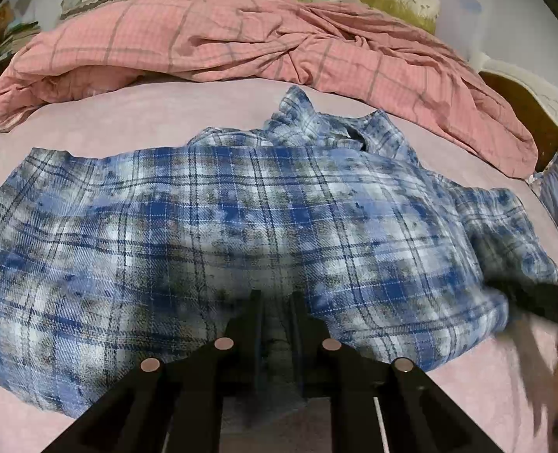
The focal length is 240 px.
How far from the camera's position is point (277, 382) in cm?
9.1

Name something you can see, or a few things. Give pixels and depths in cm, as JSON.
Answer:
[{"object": "pink bed sheet", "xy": [90, 117], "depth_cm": 22.7}, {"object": "rumpled pink checked quilt", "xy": [234, 40], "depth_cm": 33.9}]

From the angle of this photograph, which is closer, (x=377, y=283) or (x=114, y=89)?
(x=377, y=283)

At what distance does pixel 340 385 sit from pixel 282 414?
0.052m

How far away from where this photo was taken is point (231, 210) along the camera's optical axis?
0.439ft

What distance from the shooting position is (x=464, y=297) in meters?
0.129

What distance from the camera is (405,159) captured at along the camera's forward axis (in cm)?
25.4

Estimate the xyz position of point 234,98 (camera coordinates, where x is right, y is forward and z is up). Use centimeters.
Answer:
(-6.3, 30.4, 18.5)

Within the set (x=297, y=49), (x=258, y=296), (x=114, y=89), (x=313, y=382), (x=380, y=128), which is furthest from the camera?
(x=297, y=49)

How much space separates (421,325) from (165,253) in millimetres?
146

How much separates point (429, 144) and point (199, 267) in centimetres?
43.4

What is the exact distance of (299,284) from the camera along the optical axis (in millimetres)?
117

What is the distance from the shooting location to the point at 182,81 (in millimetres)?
340

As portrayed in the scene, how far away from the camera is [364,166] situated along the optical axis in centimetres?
16.9

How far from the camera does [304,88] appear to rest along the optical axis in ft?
1.323

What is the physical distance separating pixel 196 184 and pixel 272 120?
0.129 meters

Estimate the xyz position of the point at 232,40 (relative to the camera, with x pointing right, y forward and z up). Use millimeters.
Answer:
(-82, 338, 349)

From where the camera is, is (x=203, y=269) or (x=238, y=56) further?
(x=238, y=56)
